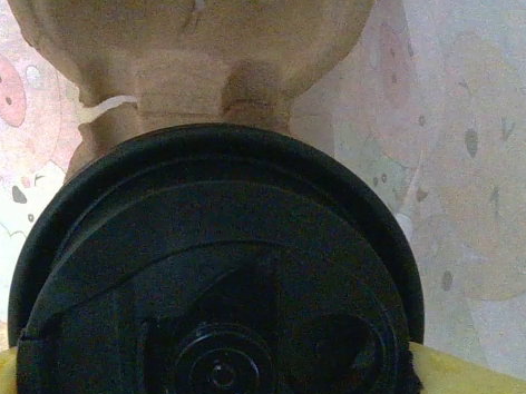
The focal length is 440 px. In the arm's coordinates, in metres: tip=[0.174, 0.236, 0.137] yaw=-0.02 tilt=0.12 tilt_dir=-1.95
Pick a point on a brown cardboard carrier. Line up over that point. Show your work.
Brown cardboard carrier: at (192, 15)
Spot straight below the gripper: (215, 370)
Offset right in the image: about -0.009 m
Offset up in the image: about 0.058 m
Image right, in the arm's axes = (cos(yaw), sin(yaw)) = (cos(-0.02), sin(-0.02)) = (1.000, -0.020)
Image up, in the arm's axes = (-sin(yaw), cos(yaw)) = (0.020, 1.000)
Move = offset right * image right + offset up * image up = -0.009 * (1.000, -0.020) + 0.058 * (0.020, 1.000) = (-0.008, 0.058) m
Goal = tip + move = (0.174, 0.236) + (-0.008, 0.058) = (0.166, 0.294) m
Length of the move = sqrt((-0.008)^2 + 0.058^2) = 0.059 m
Lined up already (within 0.02 m)? 0.059 >= 0.02, so no
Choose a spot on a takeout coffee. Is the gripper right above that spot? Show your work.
Takeout coffee: at (220, 315)
Spot straight below the gripper: (215, 370)
Offset right in the image: about 0.001 m
Offset up in the image: about 0.023 m
Image right, in the arm's axes = (cos(yaw), sin(yaw)) = (cos(-0.02), sin(-0.02)) = (1.000, -0.020)
Image up, in the arm's axes = (-sin(yaw), cos(yaw)) = (0.020, 1.000)
Move = offset right * image right + offset up * image up = 0.001 * (1.000, -0.020) + 0.023 * (0.020, 1.000) = (0.001, 0.023) m
Goal = tip + move = (0.174, 0.236) + (0.001, 0.023) = (0.175, 0.259) m
Length of the move = sqrt(0.001^2 + 0.023^2) = 0.023 m
Lined up (within 0.02 m)? 0.023 >= 0.02, so no
